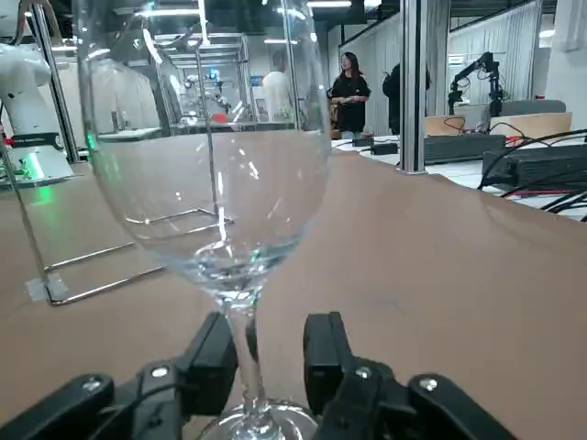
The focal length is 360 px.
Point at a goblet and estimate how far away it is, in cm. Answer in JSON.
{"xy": [204, 98], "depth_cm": 9.7}
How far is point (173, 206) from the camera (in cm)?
10.1
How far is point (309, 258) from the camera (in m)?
0.389
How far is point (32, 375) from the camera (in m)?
0.234
